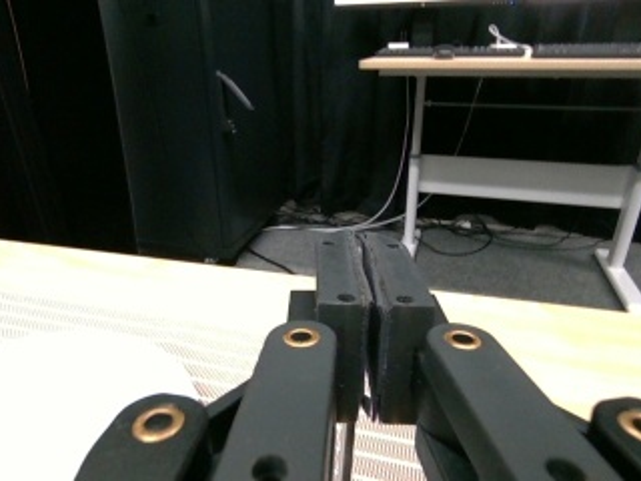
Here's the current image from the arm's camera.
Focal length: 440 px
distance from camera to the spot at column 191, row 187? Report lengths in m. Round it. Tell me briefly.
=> 1.5 m.
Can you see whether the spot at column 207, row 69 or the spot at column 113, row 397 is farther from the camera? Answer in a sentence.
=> The spot at column 207, row 69 is the farther one.
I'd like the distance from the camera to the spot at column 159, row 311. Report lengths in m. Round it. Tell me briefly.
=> About 0.3 m from the camera.
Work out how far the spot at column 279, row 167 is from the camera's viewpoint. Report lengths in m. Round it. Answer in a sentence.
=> I'd estimate 1.9 m.
